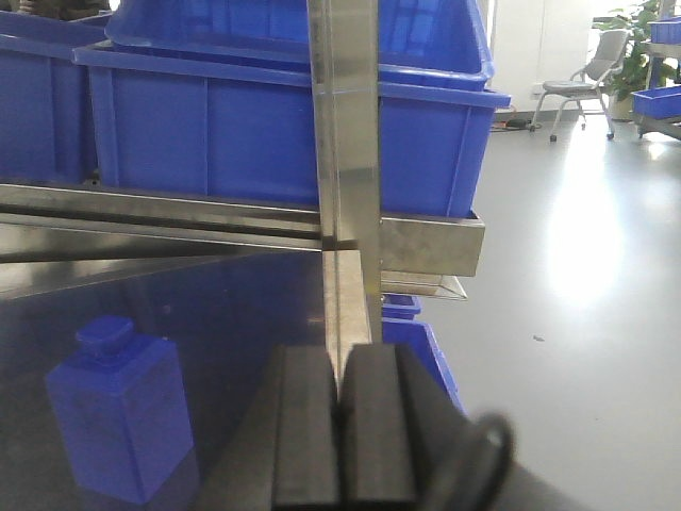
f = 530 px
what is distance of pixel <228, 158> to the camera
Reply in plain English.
Pixel <228, 158> sits 59.6cm from the camera.

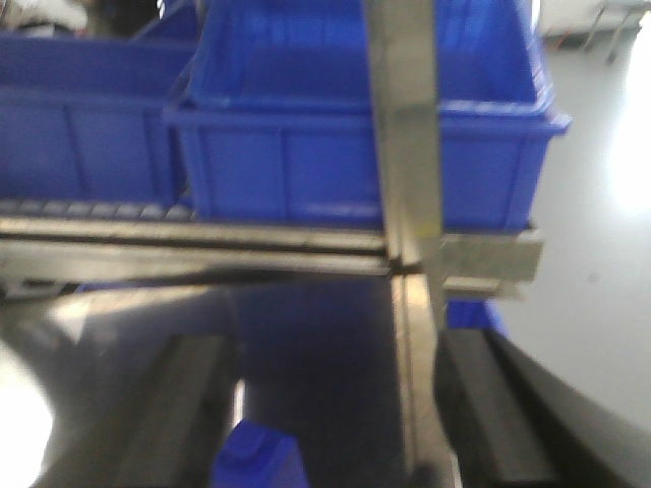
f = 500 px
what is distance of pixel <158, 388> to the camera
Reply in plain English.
Pixel <158, 388> sits 9.5cm from the camera.

